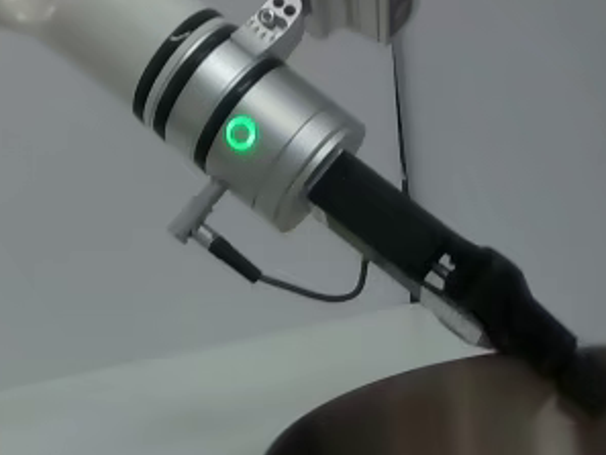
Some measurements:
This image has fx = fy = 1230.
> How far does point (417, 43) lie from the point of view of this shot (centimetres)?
approx. 97.9 centimetres
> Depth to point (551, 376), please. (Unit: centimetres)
approx. 50.7 centimetres
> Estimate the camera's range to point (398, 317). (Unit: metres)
approx. 1.021 metres
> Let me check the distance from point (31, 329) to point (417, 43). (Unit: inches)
approx. 14.5 inches
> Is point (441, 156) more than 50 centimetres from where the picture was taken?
yes
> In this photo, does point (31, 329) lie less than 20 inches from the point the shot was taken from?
no
